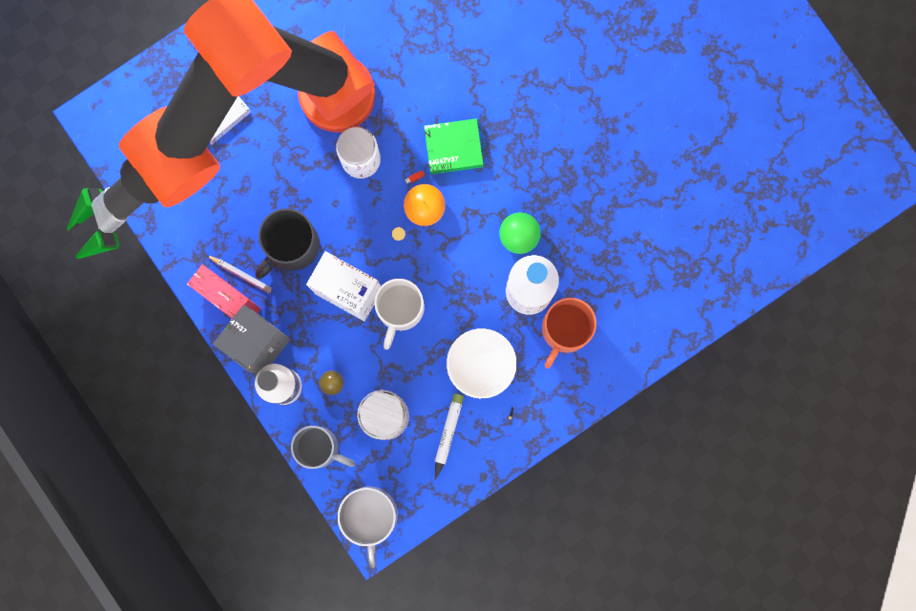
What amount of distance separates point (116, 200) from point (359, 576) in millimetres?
1224

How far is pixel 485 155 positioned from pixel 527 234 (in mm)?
167

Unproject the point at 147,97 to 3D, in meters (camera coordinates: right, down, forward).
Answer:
(-0.511, -0.342, 2.813)

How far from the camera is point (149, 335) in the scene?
3403 millimetres

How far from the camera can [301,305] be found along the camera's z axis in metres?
2.784

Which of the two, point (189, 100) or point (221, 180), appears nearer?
point (189, 100)

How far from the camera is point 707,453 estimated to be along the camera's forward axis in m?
3.381

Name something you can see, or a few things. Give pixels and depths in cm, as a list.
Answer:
- jar [383, 415]: 261.6 cm

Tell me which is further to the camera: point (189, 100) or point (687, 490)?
point (687, 490)

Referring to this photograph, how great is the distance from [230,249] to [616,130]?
663mm

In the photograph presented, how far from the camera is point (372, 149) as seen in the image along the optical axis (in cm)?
266.6

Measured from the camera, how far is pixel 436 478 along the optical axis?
2.751 metres

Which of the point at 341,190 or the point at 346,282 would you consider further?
the point at 341,190

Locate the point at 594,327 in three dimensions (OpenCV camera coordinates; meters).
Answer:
(0.215, 0.035, 2.686)

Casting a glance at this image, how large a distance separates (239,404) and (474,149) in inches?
35.01

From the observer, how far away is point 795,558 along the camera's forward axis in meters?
3.364

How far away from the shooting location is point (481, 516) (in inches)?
132.75

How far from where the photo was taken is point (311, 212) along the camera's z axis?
9.175 feet
